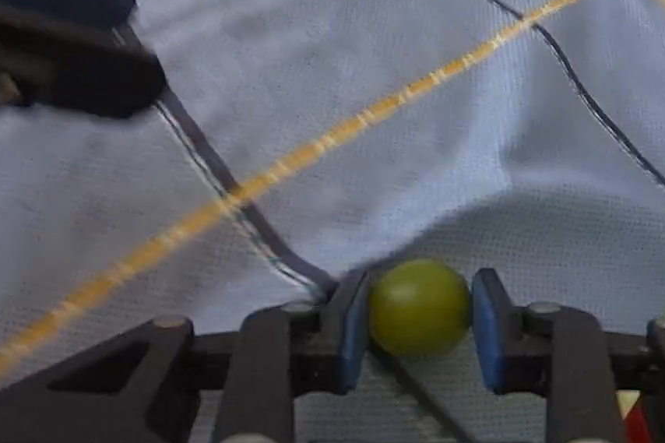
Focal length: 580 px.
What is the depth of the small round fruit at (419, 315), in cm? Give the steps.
True span ≈ 2.6 cm
Endpoints: (419, 258), (419, 359)
Span in pixels = 359 − 258 = 101 px
Depth = focal length × true span / span in pixels = 580 × 2.6 / 101 = 14.9 cm
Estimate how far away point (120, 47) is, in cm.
10.3
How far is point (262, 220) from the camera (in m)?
0.174
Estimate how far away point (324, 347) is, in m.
0.095
